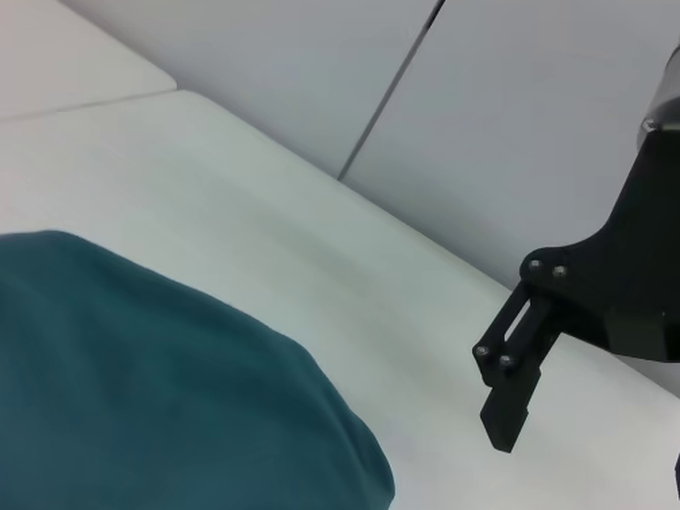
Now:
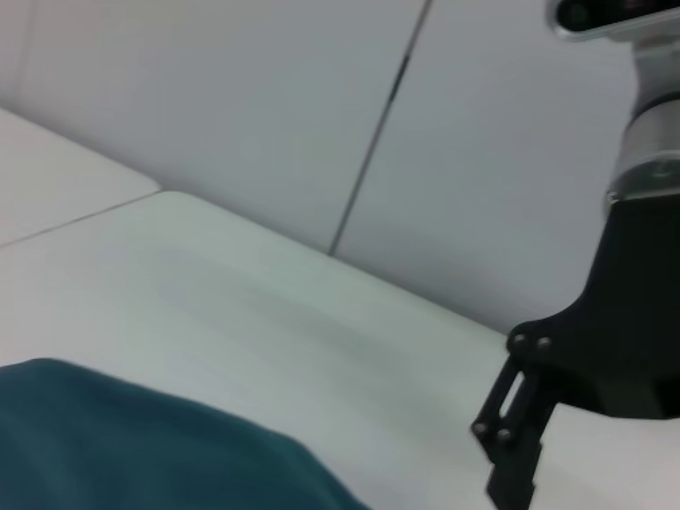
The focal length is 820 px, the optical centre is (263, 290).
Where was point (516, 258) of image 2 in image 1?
[523, 208]
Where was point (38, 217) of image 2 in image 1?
[53, 96]
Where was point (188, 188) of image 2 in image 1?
[204, 91]
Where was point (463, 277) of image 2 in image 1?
[467, 220]
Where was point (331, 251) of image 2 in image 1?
[340, 177]
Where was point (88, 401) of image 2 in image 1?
[98, 278]
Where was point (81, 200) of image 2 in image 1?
[97, 85]
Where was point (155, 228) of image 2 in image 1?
[169, 126]
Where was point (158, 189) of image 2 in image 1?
[174, 87]
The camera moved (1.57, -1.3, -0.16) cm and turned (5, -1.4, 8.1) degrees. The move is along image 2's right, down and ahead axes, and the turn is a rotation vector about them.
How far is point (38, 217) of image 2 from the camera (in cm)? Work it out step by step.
Match in image 1: (53, 96)
Lens distortion: small
Without the rotation = (53, 96) rotated by (-5, 1.4, -8.1) degrees = (57, 200)
Shift in x = 57 - 38 = 19 px
Pixels from centre = 57 - 263 = -206 px
Depth = (focal length · move right - pixels from centre · move ahead) / shift = (820 · 1.57 - (-206) · (-0.16)) / 19 = (1287.4 - 32.96) / 19 = 1254.44 / 19 = 66.0 cm
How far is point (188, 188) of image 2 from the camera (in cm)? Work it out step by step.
Match in image 1: (204, 91)
Lens distortion: small
Without the rotation = (204, 91) rotated by (-5, 1.4, -8.1) degrees = (203, 174)
Shift in x = 203 - 188 = 15 px
Pixels from centre = 203 - 263 = -60 px
Depth = (focal length · move right - pixels from centre · move ahead) / shift = (820 · 1.57 - (-60) · (-0.16)) / 15 = (1287.4 - 9.6) / 15 = 1277.8 / 15 = 85.2 cm
